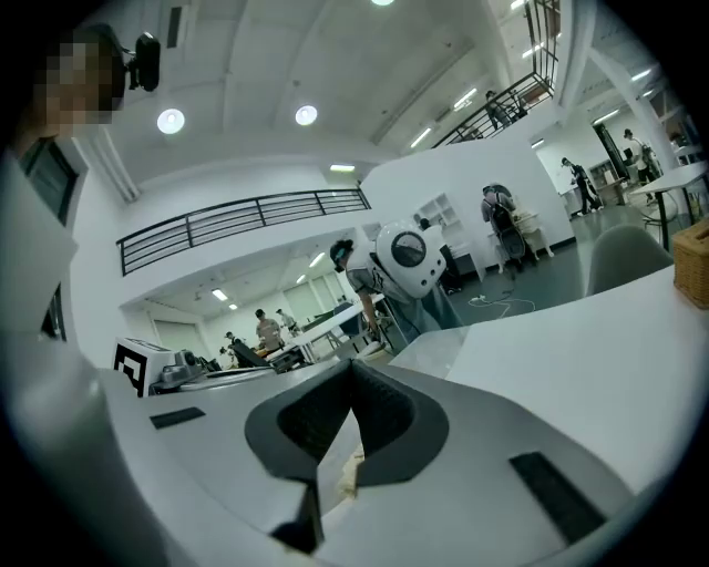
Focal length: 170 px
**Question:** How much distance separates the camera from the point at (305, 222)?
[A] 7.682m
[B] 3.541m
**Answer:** B

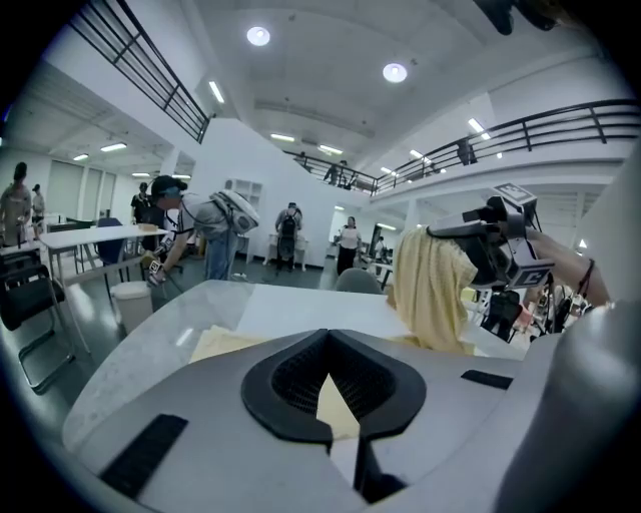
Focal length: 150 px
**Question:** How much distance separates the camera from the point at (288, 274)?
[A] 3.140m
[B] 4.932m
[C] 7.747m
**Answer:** A

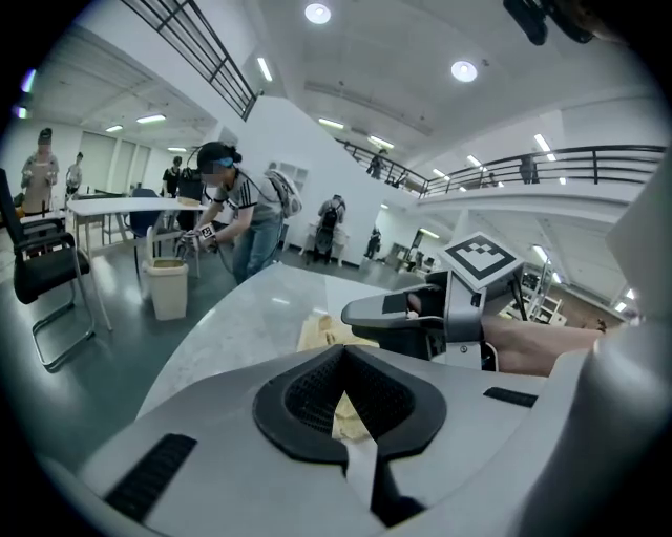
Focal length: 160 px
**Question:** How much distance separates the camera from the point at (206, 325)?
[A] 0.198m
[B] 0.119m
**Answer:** A

